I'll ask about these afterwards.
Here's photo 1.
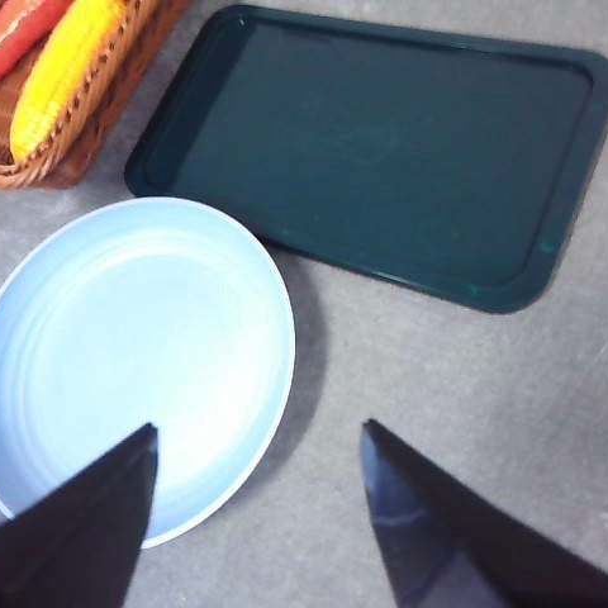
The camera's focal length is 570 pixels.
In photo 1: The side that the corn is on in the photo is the left.
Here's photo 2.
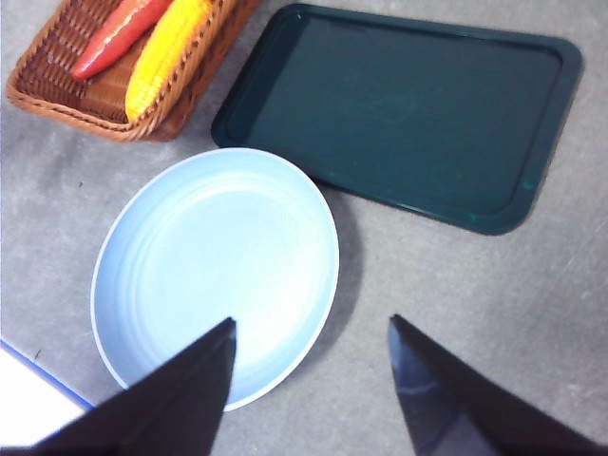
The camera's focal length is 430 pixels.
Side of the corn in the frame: left.
